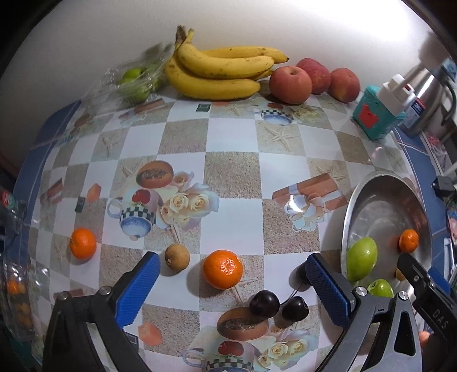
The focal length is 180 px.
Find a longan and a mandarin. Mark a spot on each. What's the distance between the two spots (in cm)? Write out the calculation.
Longan: pixel (177, 256), depth ≈ 15.1 cm
Mandarin: pixel (223, 269), depth ≈ 14.1 cm
Gap in the image plane ≈ 4.3 cm
Depth gap = 15.1 − 14.1 = 1.0 cm
Straight-line distance = √(gap in the image plane² + depth gap²) = √(4.3² + 1.0²) = 4.4 cm
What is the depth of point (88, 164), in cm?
21.2
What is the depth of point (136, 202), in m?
0.192
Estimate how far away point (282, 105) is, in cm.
25.3
